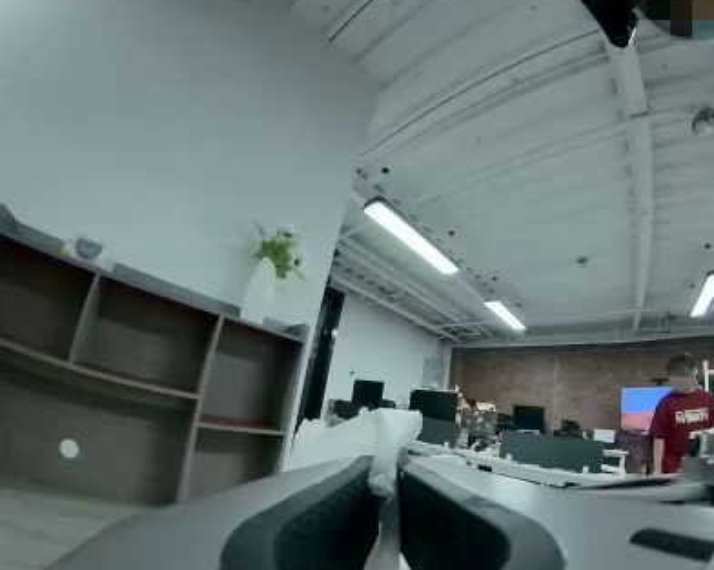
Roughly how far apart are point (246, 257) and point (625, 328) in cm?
528.5

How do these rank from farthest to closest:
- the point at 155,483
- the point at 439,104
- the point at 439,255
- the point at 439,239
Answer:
1. the point at 439,239
2. the point at 439,255
3. the point at 439,104
4. the point at 155,483

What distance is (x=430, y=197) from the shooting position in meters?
2.33

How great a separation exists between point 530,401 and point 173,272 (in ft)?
16.61

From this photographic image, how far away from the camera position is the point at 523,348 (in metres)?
4.32

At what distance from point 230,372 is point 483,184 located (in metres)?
2.18

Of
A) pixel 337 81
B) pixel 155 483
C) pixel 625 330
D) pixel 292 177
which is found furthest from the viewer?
pixel 625 330

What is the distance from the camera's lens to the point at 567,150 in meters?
1.53

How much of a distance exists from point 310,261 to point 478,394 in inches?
183.49

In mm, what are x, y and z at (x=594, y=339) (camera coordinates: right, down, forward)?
(3872, 775, 3506)

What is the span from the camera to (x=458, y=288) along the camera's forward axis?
3713 millimetres

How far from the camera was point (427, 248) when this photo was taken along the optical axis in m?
2.31

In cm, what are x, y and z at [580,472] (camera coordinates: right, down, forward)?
(162.6, 132.3, 133.8)

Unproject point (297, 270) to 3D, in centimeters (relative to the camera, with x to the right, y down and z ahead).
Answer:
(-19.2, -4.9, 89.3)

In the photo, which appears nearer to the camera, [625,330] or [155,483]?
[155,483]

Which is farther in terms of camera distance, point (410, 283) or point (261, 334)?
point (410, 283)

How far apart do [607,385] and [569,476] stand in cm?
319.3

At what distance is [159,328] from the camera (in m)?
0.66

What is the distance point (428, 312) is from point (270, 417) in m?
3.90

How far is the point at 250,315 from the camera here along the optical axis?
734 millimetres

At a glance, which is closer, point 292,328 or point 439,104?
point 292,328

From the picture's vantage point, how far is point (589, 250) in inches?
90.36

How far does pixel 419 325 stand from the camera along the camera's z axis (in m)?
4.99
